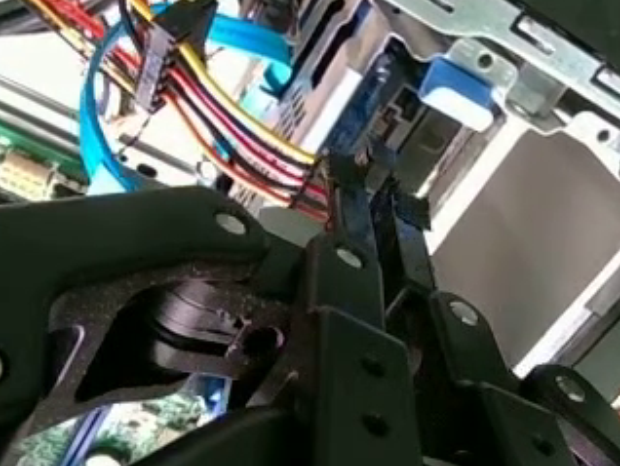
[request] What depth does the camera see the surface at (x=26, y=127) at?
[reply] That's 0.325 metres.
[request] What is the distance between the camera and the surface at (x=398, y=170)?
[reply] 0.190 metres or so.
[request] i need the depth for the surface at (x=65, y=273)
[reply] Roughly 0.085 metres.
